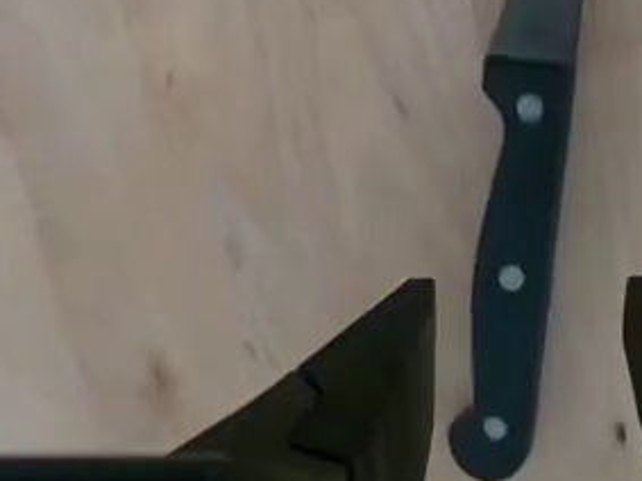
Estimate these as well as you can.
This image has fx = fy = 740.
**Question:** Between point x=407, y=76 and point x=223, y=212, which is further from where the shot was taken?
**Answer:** Point x=223, y=212.

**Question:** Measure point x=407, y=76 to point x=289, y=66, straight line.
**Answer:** 1.2 inches.

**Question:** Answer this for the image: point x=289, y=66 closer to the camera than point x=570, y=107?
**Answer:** No.

